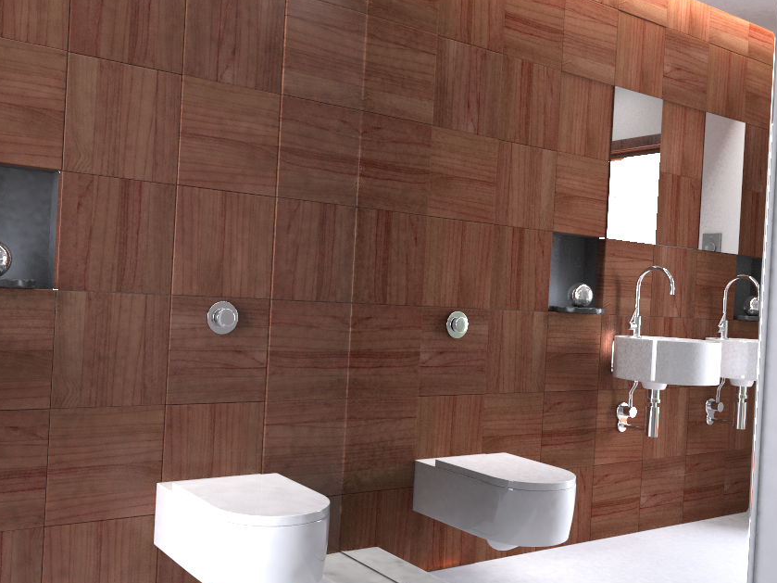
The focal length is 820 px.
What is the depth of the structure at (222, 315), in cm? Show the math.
Edges: (222, 300), (222, 334)
Physical size ≈ 10.3 cm
Apparent size = 334 − 300 = 34 px
Depth = focal length × physical size ÷ apparent size = 820 × 10.3 ÷ 34 = 248.4 cm
